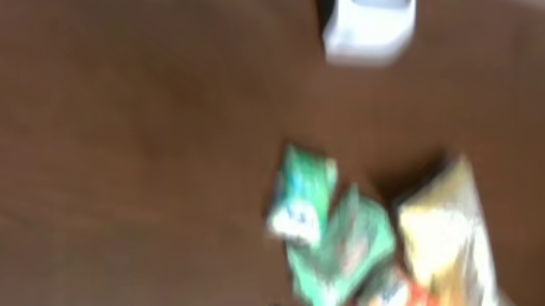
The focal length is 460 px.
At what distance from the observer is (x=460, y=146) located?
51.1cm

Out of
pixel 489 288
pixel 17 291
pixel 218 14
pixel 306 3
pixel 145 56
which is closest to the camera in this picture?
pixel 17 291

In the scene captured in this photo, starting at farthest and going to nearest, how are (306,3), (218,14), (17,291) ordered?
(306,3), (218,14), (17,291)

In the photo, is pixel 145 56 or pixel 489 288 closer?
pixel 489 288

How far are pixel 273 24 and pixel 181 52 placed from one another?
0.328 ft

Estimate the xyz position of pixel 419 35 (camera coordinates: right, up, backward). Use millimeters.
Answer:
(172, 136, -531)

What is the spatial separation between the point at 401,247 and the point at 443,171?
0.108m

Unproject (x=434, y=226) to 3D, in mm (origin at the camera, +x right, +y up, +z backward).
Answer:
(142, -64, -385)

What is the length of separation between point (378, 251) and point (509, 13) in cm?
38.8

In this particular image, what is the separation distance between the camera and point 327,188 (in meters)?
0.413

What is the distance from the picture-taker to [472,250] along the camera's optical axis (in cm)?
38.1

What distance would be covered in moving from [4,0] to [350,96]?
0.321 m

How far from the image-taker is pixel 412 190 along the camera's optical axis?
1.568ft

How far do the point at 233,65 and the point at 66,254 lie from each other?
0.224 meters

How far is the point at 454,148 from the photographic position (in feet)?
1.670

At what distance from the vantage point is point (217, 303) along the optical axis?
1.291ft

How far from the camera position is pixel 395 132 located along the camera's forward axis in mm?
490

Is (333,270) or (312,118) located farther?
(312,118)

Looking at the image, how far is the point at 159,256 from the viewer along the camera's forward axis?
390 millimetres

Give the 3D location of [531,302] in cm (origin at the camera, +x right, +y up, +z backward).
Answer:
(30.0, -17.2, -49.1)

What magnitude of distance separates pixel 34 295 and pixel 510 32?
60.1 centimetres

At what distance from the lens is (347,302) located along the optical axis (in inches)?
16.00

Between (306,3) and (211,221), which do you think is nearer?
(211,221)
